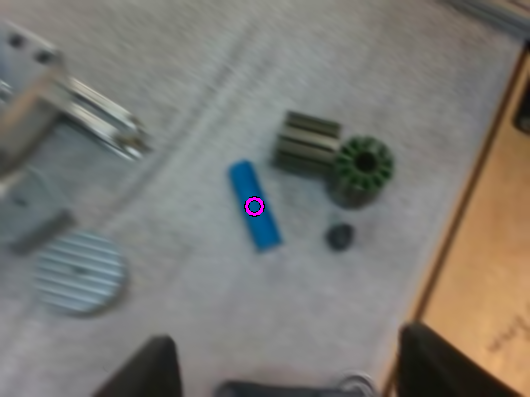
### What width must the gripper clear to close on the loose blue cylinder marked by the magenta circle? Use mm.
19 mm

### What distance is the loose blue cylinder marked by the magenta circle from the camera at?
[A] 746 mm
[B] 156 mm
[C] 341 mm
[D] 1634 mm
C

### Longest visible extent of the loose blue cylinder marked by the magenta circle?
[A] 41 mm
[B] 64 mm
B

